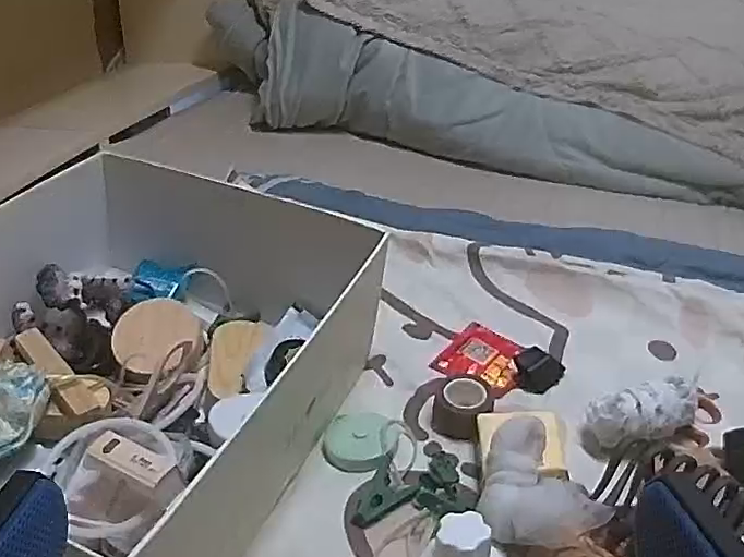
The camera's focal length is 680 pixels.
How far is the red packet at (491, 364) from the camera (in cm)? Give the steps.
Real span ≈ 5.9 cm
Edges: (448, 343), (516, 377)
Span in the image = sqrt((516 - 448)^2 + (377 - 343)^2) = 76 px
Depth = focal length * real span / span in the image = 680 * 5.9 / 76 = 52.8 cm
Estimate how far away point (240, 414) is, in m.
0.39
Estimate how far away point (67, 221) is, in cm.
51.4
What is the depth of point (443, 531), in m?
0.33
